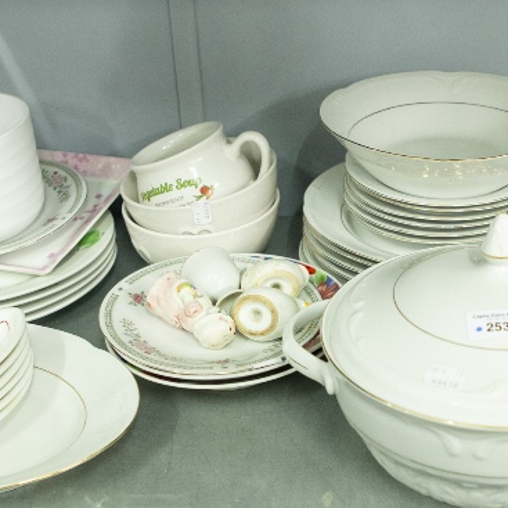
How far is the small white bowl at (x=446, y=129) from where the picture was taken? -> Around 46.8 inches.
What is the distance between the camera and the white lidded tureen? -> About 33.6 inches.
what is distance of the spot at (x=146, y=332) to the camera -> The spot at (x=146, y=332) sits about 42.4 inches away.
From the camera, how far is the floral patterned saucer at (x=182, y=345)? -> I'd estimate 42.0 inches.
